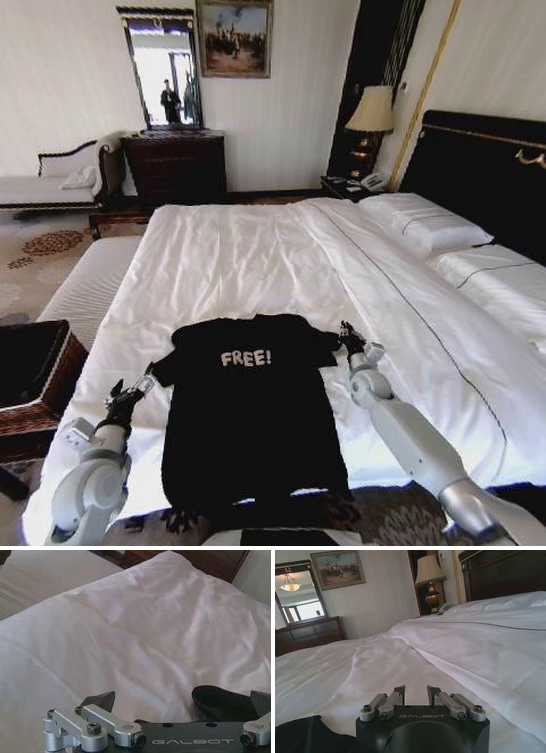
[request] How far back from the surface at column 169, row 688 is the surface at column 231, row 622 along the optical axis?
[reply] 42.9cm
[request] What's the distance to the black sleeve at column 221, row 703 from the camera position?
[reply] 44.7cm
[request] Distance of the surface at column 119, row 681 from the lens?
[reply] 40.5cm
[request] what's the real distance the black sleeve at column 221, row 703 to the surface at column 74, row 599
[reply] 29.4cm
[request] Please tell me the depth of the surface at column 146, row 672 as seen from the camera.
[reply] 45.0cm
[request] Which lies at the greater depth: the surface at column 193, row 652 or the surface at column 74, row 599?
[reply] the surface at column 193, row 652
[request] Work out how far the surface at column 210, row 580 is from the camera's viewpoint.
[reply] 136.8cm
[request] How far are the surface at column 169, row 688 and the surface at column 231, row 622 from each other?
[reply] 51.1cm
